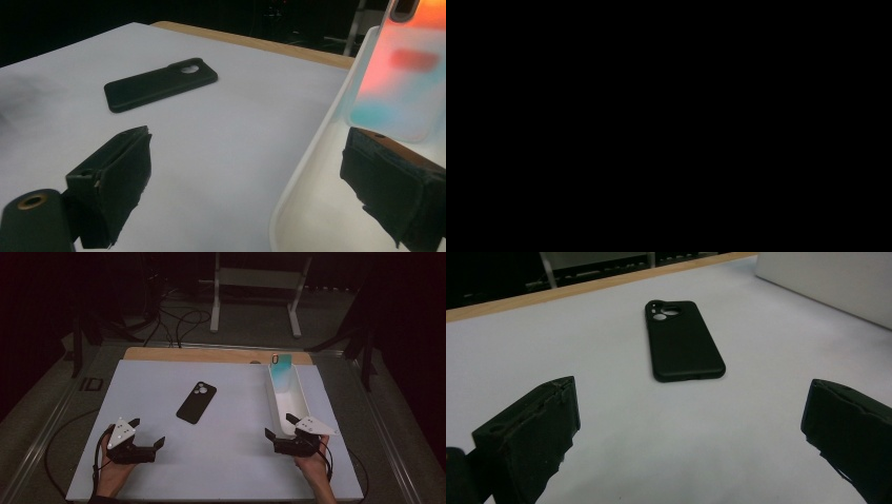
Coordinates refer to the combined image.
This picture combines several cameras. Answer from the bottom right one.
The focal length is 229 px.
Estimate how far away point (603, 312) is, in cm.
33.9
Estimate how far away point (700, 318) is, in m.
0.311
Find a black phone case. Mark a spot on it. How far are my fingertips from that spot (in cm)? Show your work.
Where the fingertips would meet: at (688, 393), depth ≈ 11.4 cm
Black phone case: at (681, 341), depth ≈ 27.1 cm
Forward = object depth - fingertip depth = 27.1 - 11.4 = 15.7 cm
Right of the fingertips ≈ 0.6 cm
Down from the fingertips ≈ -5.1 cm
Distance = sqrt(forward^2 + right^2 + down^2) = sqrt(15.7^2 + 0.6^2 + (-5.1)^2) = 16.5 cm
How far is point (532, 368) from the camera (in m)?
0.247
